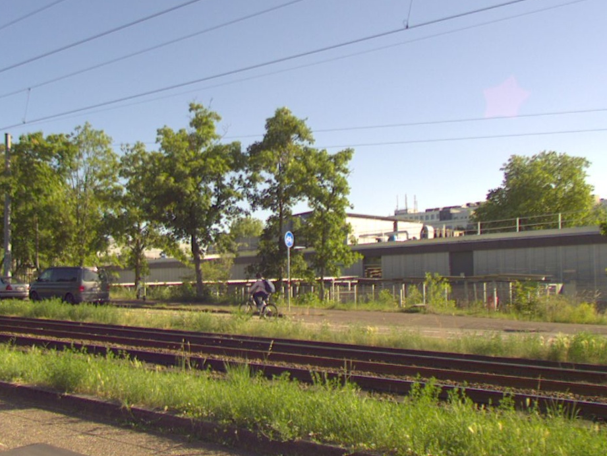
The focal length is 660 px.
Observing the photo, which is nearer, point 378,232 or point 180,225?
point 180,225

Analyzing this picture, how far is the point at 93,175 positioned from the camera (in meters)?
49.8

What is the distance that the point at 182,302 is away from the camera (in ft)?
112

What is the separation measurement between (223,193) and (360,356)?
2101 centimetres

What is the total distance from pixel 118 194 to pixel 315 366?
115 feet

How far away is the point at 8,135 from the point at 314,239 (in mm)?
24808

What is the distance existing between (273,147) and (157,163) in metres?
6.01

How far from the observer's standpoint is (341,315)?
1077 inches

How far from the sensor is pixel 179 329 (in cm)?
1627

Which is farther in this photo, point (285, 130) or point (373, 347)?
point (285, 130)

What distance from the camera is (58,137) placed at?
44.5 meters

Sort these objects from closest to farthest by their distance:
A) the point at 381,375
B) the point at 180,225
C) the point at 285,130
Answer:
1. the point at 381,375
2. the point at 180,225
3. the point at 285,130

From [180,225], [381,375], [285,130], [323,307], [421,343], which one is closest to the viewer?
[381,375]

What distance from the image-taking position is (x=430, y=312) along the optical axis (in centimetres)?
2746

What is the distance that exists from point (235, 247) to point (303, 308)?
24.0 feet

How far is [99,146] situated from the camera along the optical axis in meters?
46.4

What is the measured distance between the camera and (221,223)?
32538mm

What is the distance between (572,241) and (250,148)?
22.9 meters

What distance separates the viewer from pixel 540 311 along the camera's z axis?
87.9 ft

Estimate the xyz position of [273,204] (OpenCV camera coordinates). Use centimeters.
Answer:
(-159, -117, 3415)

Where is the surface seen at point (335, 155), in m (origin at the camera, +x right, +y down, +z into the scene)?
(1.46, -3.49, 33.69)

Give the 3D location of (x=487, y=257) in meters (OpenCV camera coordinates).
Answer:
(12.80, 2.05, 49.42)

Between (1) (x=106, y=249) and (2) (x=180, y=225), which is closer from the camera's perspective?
(2) (x=180, y=225)
